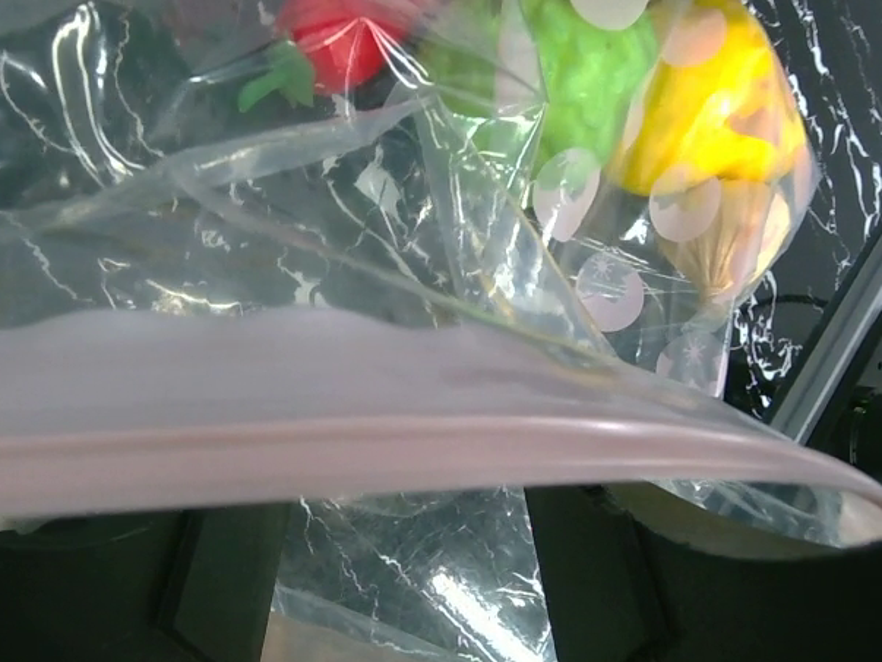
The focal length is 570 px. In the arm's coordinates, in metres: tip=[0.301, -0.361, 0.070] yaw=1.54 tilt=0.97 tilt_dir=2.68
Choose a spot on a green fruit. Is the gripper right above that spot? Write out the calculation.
Green fruit: at (594, 66)
Going straight down, the gripper lands at: (323, 408)
Gap right in the picture ≈ 0.070 m
Gap up in the picture ≈ 0.114 m
Picture right, in the arm's axes = (cos(yaw), sin(yaw)) = (cos(1.54), sin(1.54)) = (0.031, 1.000)
Picture up, in the arm's axes = (-sin(yaw), cos(yaw)) = (-1.000, 0.031)
Move = gap right * picture right + gap up * picture up = 0.070 * (0.031, 1.000) + 0.114 * (-1.000, 0.031) = (-0.112, 0.074) m
Goal = tip + move = (0.301, -0.361) + (-0.112, 0.074) = (0.189, -0.287) m
Length of the move = sqrt((-0.112)^2 + 0.074^2) = 0.134 m
Lined up (within 0.02 m)? 0.134 >= 0.02, so no
